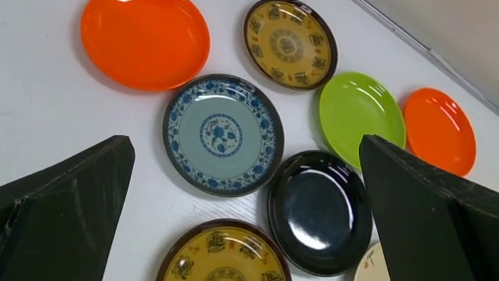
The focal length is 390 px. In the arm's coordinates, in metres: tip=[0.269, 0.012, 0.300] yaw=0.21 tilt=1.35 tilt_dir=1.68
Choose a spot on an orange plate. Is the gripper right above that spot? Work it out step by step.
Orange plate: pixel (146, 36)
Spot straight below the gripper: (137, 229)
Offset right in the image ≈ -0.018 m (measured in the arm's xy plane; from this camera angle, the point appears right of the landing spot)
Offset up in the image ≈ 0.221 m
Image right, in the arm's axes = (cos(yaw), sin(yaw)) = (cos(0.21), sin(0.21)) = (0.978, 0.208)
Image up, in the arm's axes = (-sin(yaw), cos(yaw)) = (-0.208, 0.978)
Move = offset right · image right + offset up · image up = -0.018 · (0.978, 0.208) + 0.221 · (-0.208, 0.978) = (-0.064, 0.212) m
Goal = tip + move = (0.269, 0.012) + (-0.064, 0.212) = (0.205, 0.224) m
Length of the move = √((-0.064)² + 0.212²) = 0.221 m
Lined up (within 0.02 m)? 0.221 ≥ 0.02, so no
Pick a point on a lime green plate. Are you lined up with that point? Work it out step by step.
Lime green plate: pixel (358, 107)
Spot straight below the gripper: (137, 229)
Offset right in the image ≈ 0.292 m
Offset up in the image ≈ 0.183 m
Image right, in the arm's axes = (cos(yaw), sin(yaw)) = (cos(0.21), sin(0.21)) = (0.978, 0.208)
Image up, in the arm's axes = (-sin(yaw), cos(yaw)) = (-0.208, 0.978)
Move = offset right · image right + offset up · image up = 0.292 · (0.978, 0.208) + 0.183 · (-0.208, 0.978) = (0.248, 0.240) m
Goal = tip + move = (0.269, 0.012) + (0.248, 0.240) = (0.517, 0.252) m
Length of the move = √(0.248² + 0.240²) = 0.345 m
Lined up (within 0.02 m)? 0.345 ≥ 0.02, so no
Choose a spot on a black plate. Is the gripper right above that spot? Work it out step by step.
Black plate: pixel (319, 209)
Spot straight below the gripper: (137, 229)
Offset right in the image ≈ 0.217 m
Offset up in the image ≈ 0.035 m
Image right, in the arm's axes = (cos(yaw), sin(yaw)) = (cos(0.21), sin(0.21)) = (0.978, 0.208)
Image up, in the arm's axes = (-sin(yaw), cos(yaw)) = (-0.208, 0.978)
Move = offset right · image right + offset up · image up = 0.217 · (0.978, 0.208) + 0.035 · (-0.208, 0.978) = (0.205, 0.079) m
Goal = tip + move = (0.269, 0.012) + (0.205, 0.079) = (0.474, 0.091) m
Length of the move = √(0.205² + 0.079²) = 0.220 m
Lined up (within 0.02 m)? 0.220 ≥ 0.02, so no
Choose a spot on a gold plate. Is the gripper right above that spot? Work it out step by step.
Gold plate: pixel (222, 280)
Spot straight below the gripper: (137, 229)
Offset right in the image ≈ 0.094 m
Offset up in the image ≈ -0.047 m
Image right, in the arm's axes = (cos(yaw), sin(yaw)) = (cos(0.21), sin(0.21)) = (0.978, 0.208)
Image up, in the arm's axes = (-sin(yaw), cos(yaw)) = (-0.208, 0.978)
Move = offset right · image right + offset up · image up = 0.094 · (0.978, 0.208) + (-0.047) · (-0.208, 0.978) = (0.102, -0.026) m
Goal = tip + move = (0.269, 0.012) + (0.102, -0.026) = (0.371, -0.014) m
Length of the move = √(0.102² + (-0.026)²) = 0.105 m
Lined up (within 0.02 m)? 0.105 ≥ 0.02, so no
